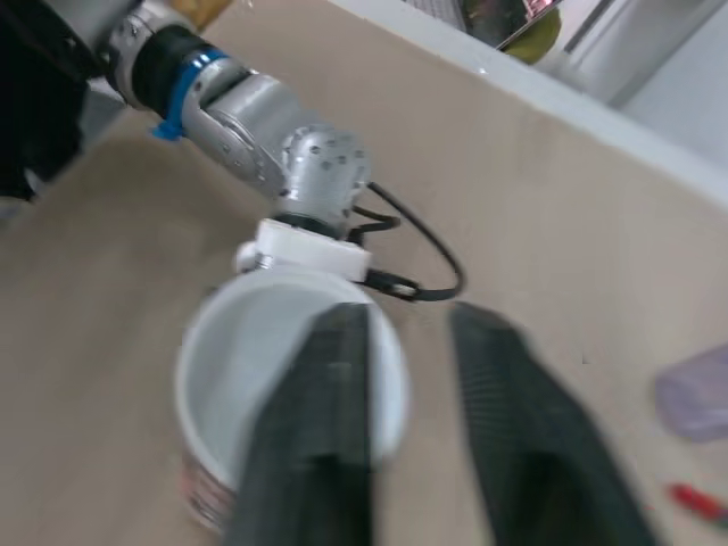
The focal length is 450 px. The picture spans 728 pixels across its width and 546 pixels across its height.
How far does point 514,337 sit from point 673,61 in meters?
1.16

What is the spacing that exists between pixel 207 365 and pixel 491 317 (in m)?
0.09

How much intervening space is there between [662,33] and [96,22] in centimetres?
111.0

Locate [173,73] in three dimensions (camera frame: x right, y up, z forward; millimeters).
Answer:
(-117, 121, 266)

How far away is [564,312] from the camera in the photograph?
0.40 meters

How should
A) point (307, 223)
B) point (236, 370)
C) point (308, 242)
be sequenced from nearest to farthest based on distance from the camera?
point (236, 370)
point (308, 242)
point (307, 223)

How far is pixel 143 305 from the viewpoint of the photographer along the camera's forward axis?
0.27 metres

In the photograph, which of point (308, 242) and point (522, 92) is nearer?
point (308, 242)

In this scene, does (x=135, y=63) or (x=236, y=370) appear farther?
(x=135, y=63)

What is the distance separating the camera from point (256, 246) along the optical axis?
19.3 cm

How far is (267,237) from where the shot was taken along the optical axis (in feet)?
0.62

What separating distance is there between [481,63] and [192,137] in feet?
1.54

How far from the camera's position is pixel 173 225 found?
31.0cm

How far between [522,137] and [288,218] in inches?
15.47

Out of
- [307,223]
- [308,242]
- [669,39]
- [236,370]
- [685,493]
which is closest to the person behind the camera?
[236,370]

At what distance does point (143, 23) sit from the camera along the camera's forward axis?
269 millimetres

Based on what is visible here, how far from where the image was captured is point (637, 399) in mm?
377

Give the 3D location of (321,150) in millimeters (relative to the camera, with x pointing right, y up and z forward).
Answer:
(-27, 72, 261)

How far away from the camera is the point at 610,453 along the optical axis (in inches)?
2.48

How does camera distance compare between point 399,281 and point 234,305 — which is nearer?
point 234,305

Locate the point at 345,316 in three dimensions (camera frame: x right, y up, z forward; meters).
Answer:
(-0.004, -0.008, 0.083)

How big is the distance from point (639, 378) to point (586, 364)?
0.06 meters

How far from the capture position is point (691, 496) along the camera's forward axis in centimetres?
33.5
